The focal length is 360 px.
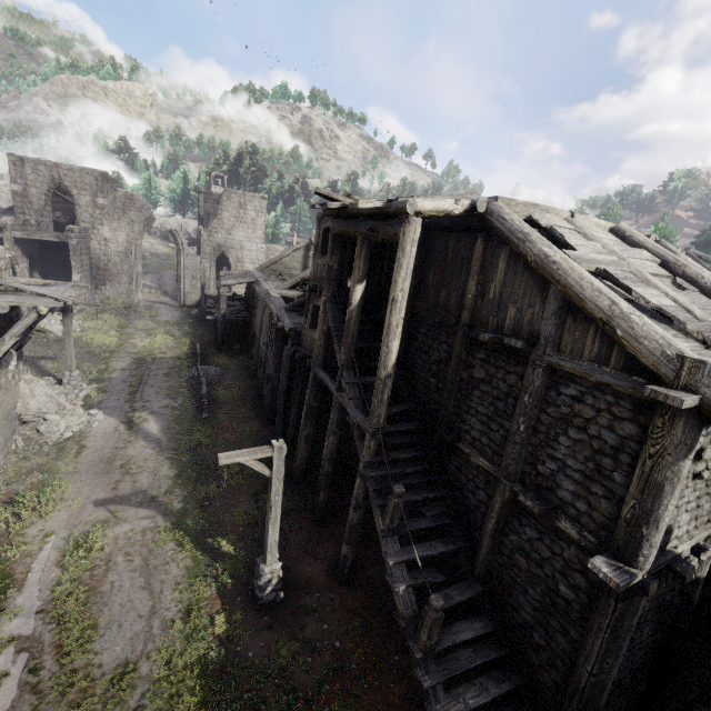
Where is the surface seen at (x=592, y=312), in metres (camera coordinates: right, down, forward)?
(4.22, -0.76, 6.33)

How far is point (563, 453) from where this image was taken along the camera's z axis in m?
6.82

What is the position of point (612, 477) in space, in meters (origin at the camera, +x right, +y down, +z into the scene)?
(4.39, 2.08, 6.07)

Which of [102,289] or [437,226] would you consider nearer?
[437,226]

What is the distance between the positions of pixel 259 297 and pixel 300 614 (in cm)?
1852

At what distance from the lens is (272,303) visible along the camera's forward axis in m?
19.1

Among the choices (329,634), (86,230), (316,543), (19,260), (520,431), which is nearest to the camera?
(520,431)

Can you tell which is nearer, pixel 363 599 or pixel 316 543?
pixel 363 599

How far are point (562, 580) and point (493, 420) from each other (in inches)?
128

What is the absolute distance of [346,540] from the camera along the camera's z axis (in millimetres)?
10180

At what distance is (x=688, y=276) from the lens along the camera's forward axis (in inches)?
346

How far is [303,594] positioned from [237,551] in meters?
2.54

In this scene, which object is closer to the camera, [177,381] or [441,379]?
[441,379]

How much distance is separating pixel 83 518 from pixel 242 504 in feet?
15.8

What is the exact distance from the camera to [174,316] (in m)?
30.7

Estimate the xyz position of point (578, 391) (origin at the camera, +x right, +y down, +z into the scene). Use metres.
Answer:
(4.17, 0.68, 6.65)

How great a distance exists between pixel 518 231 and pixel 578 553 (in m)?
6.45

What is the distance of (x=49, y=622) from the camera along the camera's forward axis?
27.6 ft

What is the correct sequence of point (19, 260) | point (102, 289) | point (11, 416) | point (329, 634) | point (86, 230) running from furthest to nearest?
1. point (102, 289)
2. point (86, 230)
3. point (19, 260)
4. point (11, 416)
5. point (329, 634)

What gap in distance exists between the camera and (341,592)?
10.3 meters

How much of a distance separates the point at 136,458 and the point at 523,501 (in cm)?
1416

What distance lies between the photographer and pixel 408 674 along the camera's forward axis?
27.7 feet

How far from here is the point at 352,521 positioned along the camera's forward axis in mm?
9938
